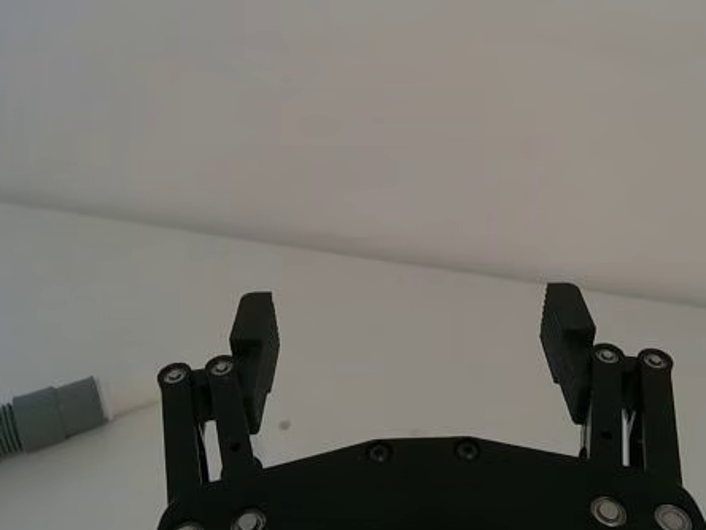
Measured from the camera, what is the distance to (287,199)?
1.736 ft

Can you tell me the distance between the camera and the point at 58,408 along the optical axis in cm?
35.1

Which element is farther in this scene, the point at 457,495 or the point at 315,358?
the point at 315,358

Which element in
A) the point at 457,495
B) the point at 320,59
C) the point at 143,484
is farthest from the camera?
the point at 320,59

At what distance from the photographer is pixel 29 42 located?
1.681 feet

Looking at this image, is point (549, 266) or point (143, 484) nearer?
point (143, 484)

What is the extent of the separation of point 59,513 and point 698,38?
453 mm

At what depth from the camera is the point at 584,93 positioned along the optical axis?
41.7 centimetres

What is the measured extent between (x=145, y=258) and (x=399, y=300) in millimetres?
209

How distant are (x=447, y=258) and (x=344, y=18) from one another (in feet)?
0.681

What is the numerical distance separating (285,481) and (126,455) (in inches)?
10.11

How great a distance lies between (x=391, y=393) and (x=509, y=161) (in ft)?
0.638

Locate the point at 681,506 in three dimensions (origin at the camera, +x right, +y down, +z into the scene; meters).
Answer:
(0.057, 0.042, 0.107)

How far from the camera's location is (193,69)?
19.18 inches

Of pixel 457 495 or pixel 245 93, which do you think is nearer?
pixel 457 495

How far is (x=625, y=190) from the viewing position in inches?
17.57

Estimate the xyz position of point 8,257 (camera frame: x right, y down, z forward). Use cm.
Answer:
(-27.5, -0.7, 51.3)

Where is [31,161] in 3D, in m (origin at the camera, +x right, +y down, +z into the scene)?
(-0.294, -0.095, 0.580)

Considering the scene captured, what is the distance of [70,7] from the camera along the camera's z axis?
1.596ft

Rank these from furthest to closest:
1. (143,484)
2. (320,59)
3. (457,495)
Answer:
(320,59) > (143,484) > (457,495)

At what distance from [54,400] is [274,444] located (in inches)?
4.79

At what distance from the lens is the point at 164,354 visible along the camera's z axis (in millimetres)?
423

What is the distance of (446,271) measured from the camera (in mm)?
502
